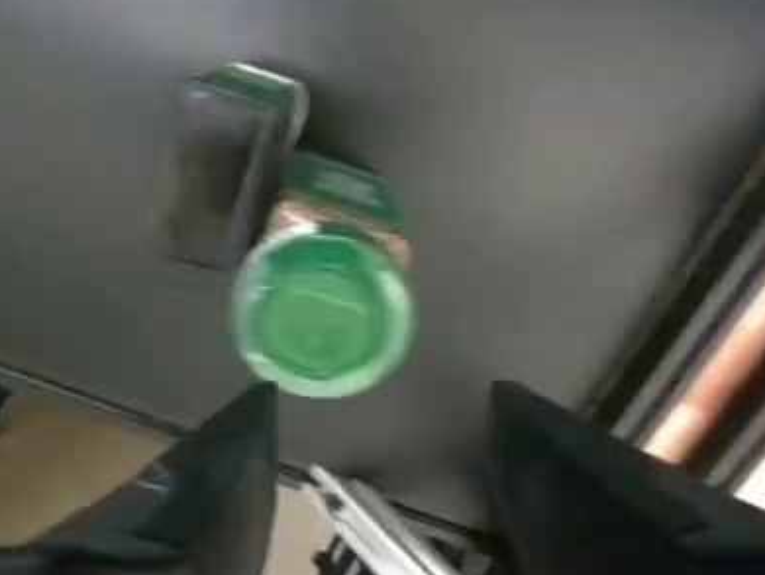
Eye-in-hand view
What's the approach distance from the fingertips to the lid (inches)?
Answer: 1.9 in from the fingertips.
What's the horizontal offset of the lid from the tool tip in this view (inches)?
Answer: Maybe 0.6 in to the left.
